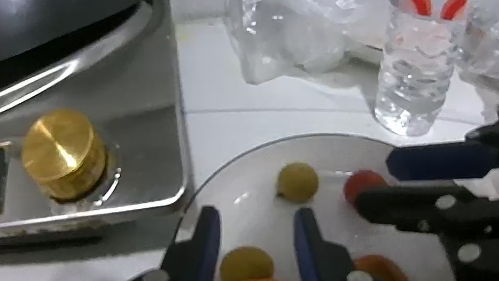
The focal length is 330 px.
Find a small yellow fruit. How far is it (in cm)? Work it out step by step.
Location: (298, 180)
Edges: (279, 173), (316, 191)
Apparent size = sqrt((316 - 279)^2 + (191 - 173)^2) = 41 px
True size: about 2.6 cm
Distance = focal length * true size / apparent size = 330 * 2.6 / 41 = 20.9 cm
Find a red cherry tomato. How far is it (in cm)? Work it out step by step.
Location: (358, 177)
Edges: (344, 195), (379, 174)
Apparent size = sqrt((379 - 344)^2 + (195 - 174)^2) = 41 px
True size: about 2.6 cm
Distance = focal length * true size / apparent size = 330 * 2.6 / 41 = 20.9 cm
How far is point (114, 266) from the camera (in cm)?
17.8
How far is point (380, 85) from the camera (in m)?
0.272
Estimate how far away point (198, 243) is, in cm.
9.7
